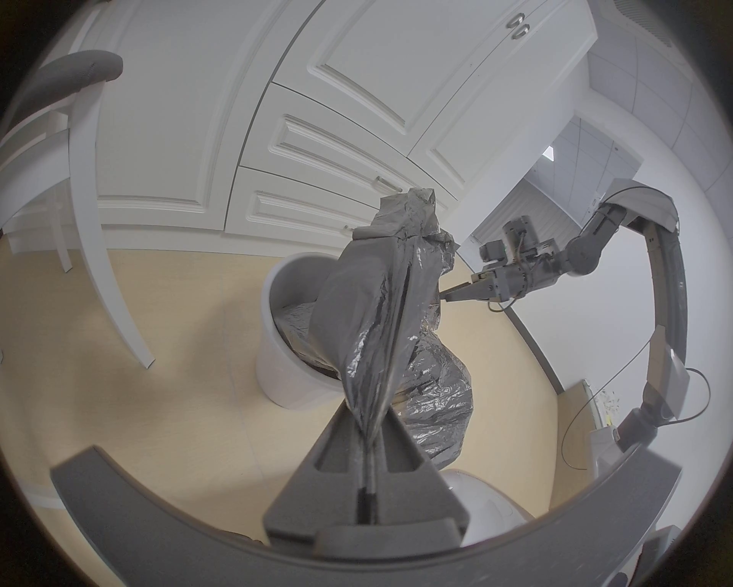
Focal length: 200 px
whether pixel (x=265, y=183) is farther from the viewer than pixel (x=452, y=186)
No

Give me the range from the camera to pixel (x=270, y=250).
Close to 58 centimeters.

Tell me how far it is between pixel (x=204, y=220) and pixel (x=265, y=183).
Roughly 18 centimeters.

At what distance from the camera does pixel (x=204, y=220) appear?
38 centimeters.

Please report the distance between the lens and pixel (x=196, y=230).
Around 39 centimeters.

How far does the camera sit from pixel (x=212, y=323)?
Looks like 37 centimeters.

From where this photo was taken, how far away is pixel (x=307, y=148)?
Close to 37 centimeters.

